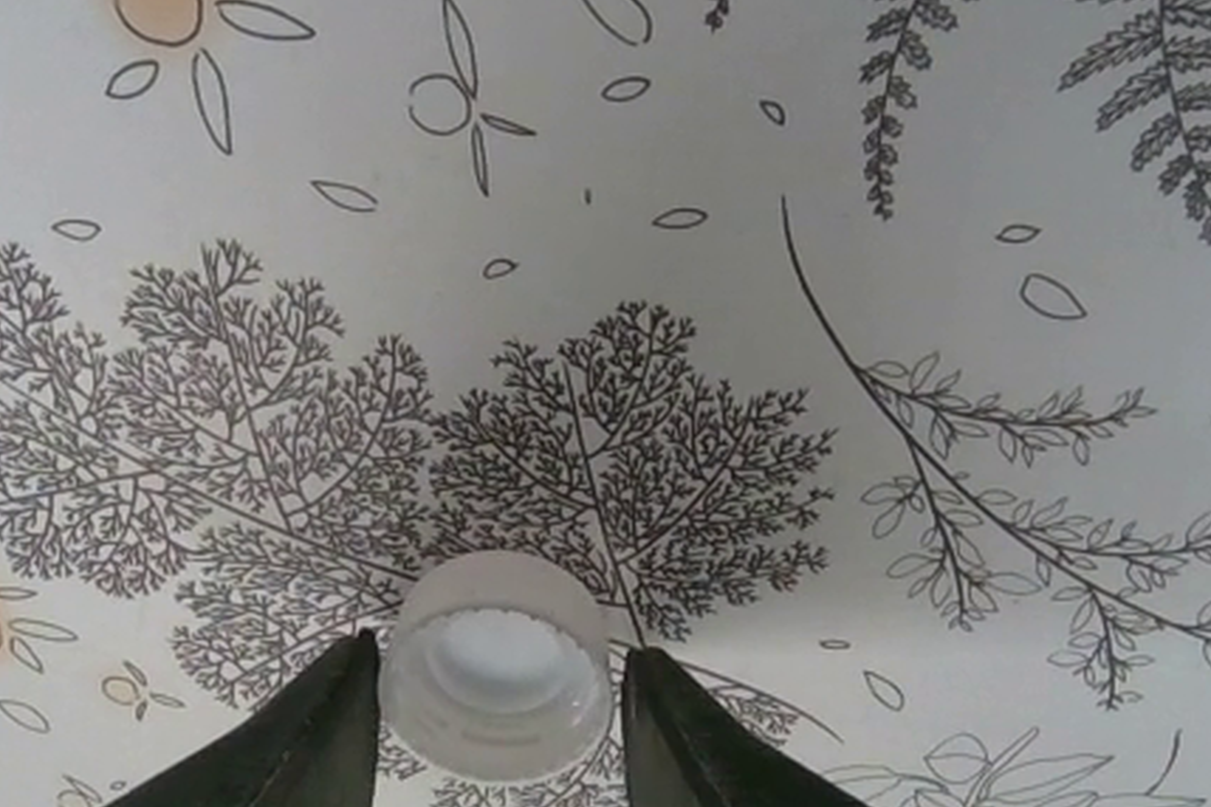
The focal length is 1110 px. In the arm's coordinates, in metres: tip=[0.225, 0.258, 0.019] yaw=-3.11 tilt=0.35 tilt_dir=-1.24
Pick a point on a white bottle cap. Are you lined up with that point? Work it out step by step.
White bottle cap: pixel (495, 678)
Going straight down, the gripper lands at: (497, 663)
Error right in the image ~ 0.000 m
Error up in the image ~ -0.001 m
Image right, in the arm's axes = (cos(yaw), sin(yaw)) = (cos(-3.11), sin(-3.11)) = (-1.000, -0.032)
Image up, in the arm's axes = (-sin(yaw), cos(yaw)) = (0.032, -1.000)
Move = error right * image right + error up * image up = 0.000 * (-1.000, -0.032) + (-0.001) * (0.032, -1.000) = (0.000, 0.001) m
Target = tip + move = (0.225, 0.258) + (0.000, 0.001) = (0.225, 0.259) m
Distance to move = sqrt(0.000**2 + 0.001**2) = 0.001 m
Lined up (within 0.02 m)? 0.001 < 0.02, so yes
